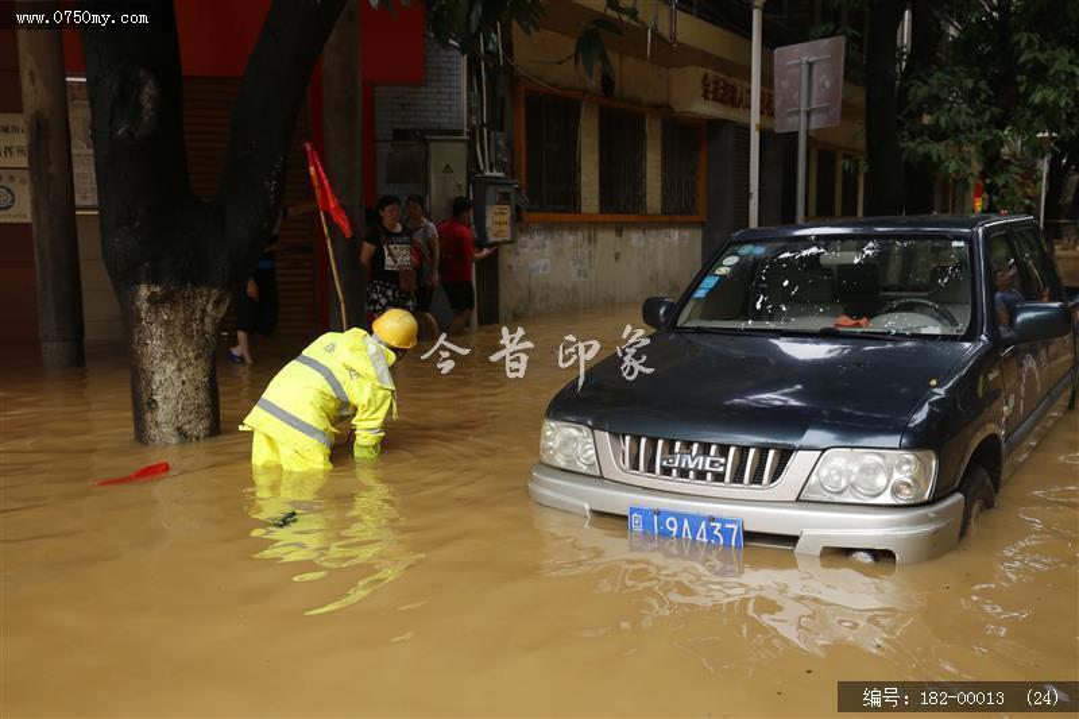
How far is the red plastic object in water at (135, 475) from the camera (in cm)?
557.0
